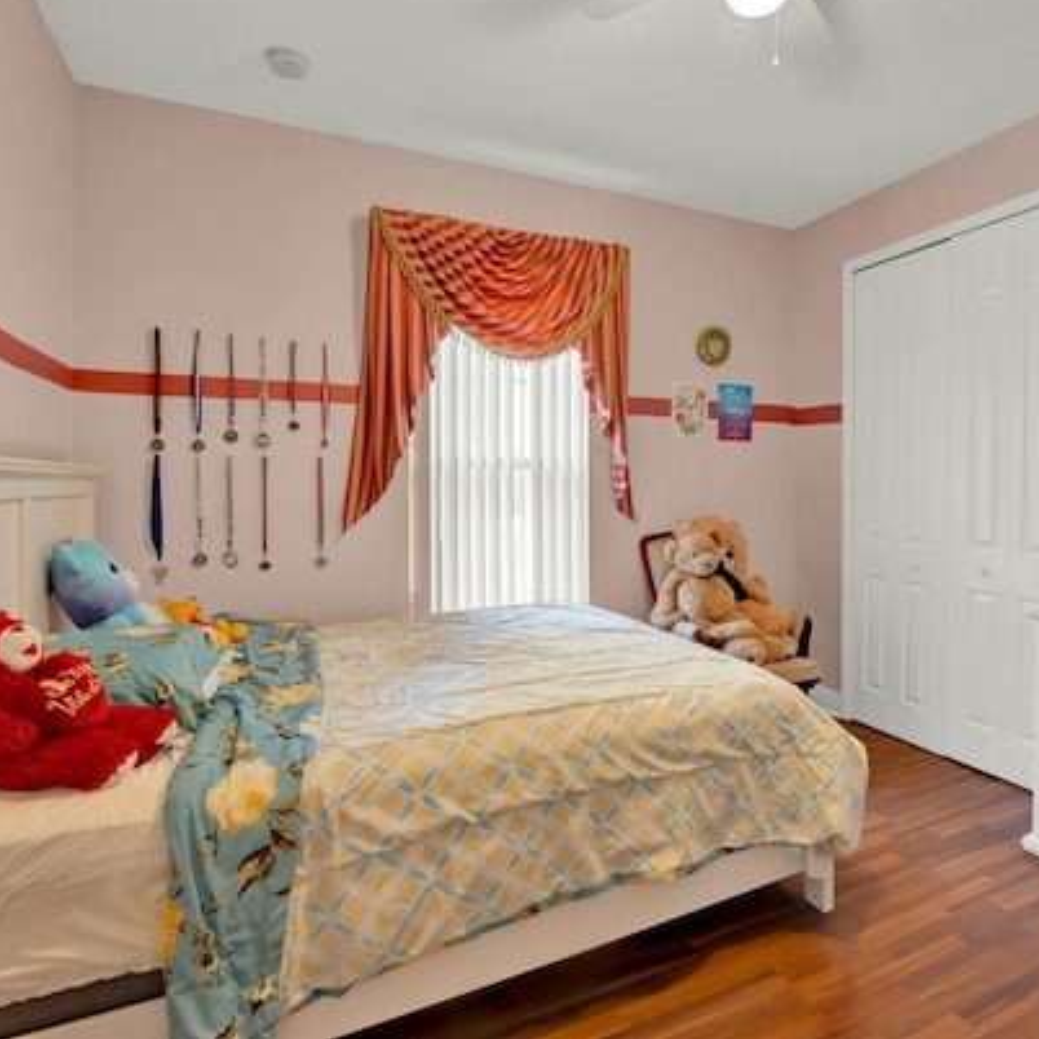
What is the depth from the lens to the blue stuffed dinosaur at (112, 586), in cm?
201.0
